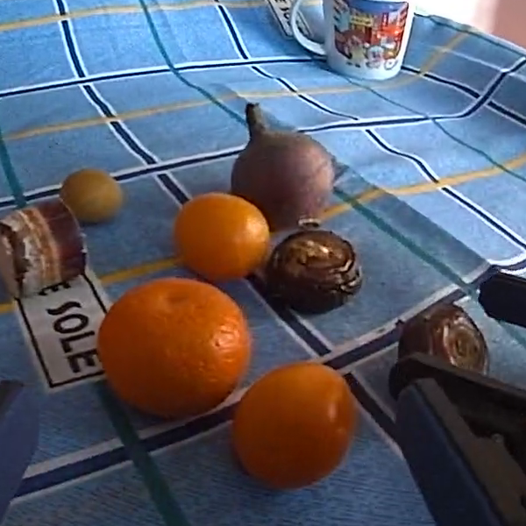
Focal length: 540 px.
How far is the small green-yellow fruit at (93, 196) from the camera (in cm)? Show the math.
Real span ≈ 2.8 cm
Endpoints: (72, 174), (113, 216)
Apparent span = sqrt((113 - 72)^2 + (216 - 174)^2) = 59 px
Distance from the camera = focal length * real span / apparent span = 540 * 2.8 / 59 = 25.6 cm
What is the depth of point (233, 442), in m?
0.144
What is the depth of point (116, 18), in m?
0.444
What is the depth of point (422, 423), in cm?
9.8
